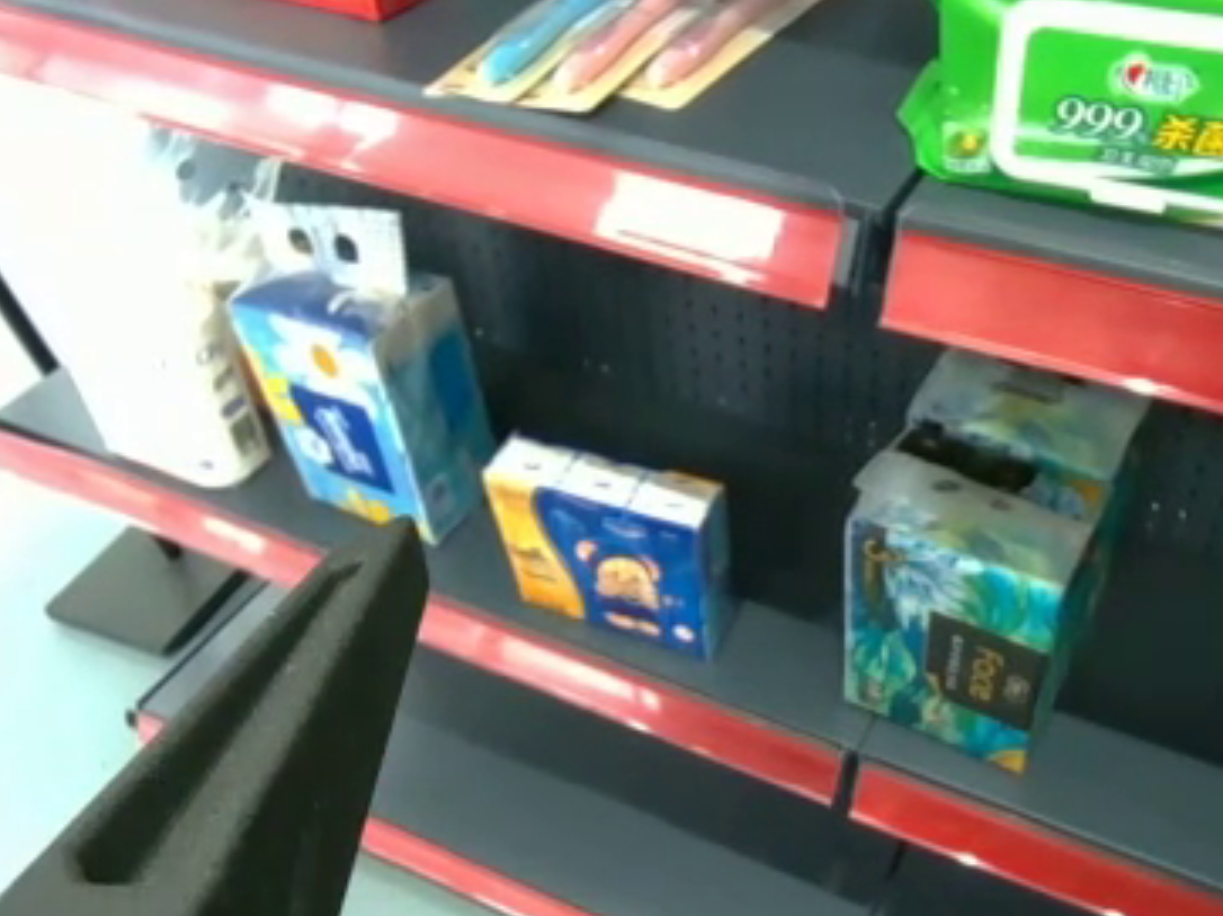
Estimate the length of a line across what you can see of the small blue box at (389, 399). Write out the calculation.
Actual size ≈ 15.1 cm
Edges: (282, 428), (475, 377)
Apparent size = √((475 - 282)² + (428 - 377)²) = 200 px
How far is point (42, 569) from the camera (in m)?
1.552
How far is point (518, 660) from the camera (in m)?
0.814
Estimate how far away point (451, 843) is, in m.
1.079
